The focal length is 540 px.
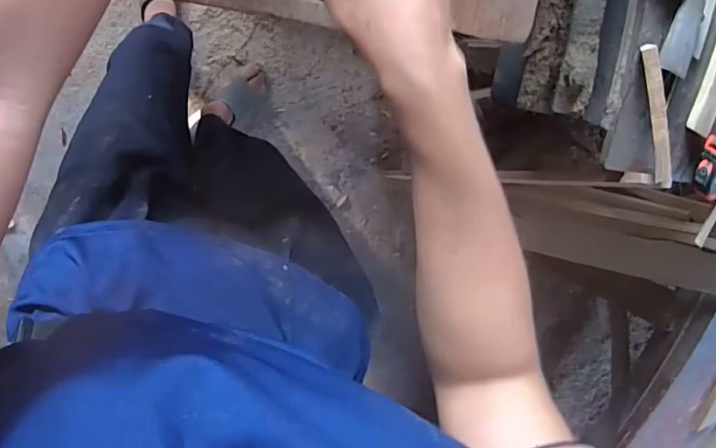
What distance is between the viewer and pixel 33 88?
0.156 metres

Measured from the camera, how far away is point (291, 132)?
1.231 metres

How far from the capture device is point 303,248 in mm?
450

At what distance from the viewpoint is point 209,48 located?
1.102 m

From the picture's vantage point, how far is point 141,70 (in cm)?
62.5

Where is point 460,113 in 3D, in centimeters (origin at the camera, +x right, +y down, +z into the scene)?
(5.4, -5.5, 27.2)

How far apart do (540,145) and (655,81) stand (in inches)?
37.08

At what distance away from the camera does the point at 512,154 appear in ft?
4.781

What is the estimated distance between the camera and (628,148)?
54.7cm

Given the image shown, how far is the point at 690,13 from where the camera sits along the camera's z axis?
47.4 centimetres

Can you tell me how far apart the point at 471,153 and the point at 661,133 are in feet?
1.177

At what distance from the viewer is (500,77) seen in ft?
1.987

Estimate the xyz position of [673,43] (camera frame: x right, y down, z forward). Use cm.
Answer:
(35.3, -16.8, 49.0)

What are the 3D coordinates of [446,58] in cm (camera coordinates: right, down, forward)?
(4.7, -8.1, 26.1)
